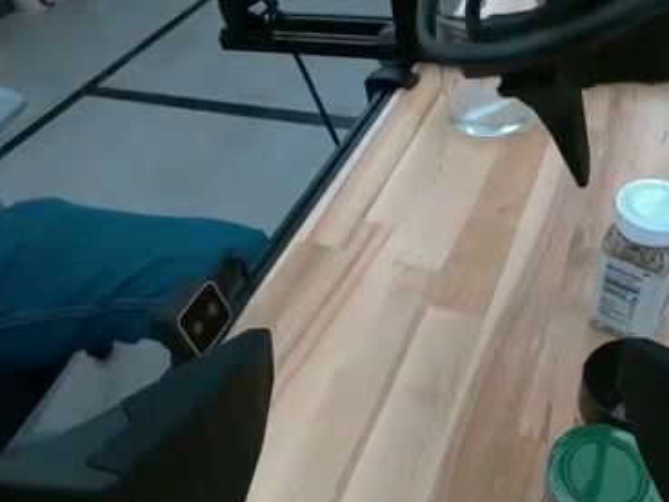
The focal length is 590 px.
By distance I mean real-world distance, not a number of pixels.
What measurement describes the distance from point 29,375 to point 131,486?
79.1 cm

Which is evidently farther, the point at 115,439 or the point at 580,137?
the point at 580,137

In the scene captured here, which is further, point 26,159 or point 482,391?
point 26,159

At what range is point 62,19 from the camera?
11.003 feet

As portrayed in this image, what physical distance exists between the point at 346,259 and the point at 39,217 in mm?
484

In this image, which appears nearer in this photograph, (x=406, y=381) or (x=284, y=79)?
(x=406, y=381)

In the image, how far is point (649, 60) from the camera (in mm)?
216

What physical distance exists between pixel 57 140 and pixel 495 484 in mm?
2425

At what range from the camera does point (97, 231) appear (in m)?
0.762

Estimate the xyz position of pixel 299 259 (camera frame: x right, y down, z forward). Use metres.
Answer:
(-0.029, 0.007, 0.506)

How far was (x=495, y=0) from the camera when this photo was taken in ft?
1.784

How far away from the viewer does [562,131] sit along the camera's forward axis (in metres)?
0.309

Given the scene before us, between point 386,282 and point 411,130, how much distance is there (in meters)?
0.208

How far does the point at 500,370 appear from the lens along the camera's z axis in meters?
0.388

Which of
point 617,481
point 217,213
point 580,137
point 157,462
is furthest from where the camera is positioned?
point 217,213

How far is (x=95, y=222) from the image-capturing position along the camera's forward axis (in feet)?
2.540

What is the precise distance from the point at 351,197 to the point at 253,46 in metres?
0.363

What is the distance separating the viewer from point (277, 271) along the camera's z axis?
50.1cm

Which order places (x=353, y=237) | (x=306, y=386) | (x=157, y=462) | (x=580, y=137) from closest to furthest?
1. (x=157, y=462)
2. (x=580, y=137)
3. (x=306, y=386)
4. (x=353, y=237)

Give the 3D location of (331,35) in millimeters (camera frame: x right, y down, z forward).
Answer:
(-2, -276, 763)

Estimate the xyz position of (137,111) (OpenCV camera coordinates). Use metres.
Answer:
(-0.774, -0.551, 2.433)

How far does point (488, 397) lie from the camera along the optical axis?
0.376 m

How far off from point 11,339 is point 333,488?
521 millimetres
